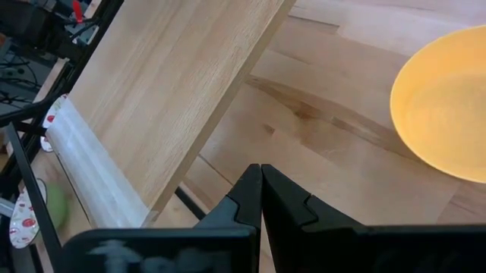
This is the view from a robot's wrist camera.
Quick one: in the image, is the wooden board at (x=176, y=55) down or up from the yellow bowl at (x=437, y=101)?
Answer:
Up.
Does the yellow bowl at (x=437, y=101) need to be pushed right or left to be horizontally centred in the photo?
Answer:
Left.
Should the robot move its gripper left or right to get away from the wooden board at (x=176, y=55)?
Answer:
Right.
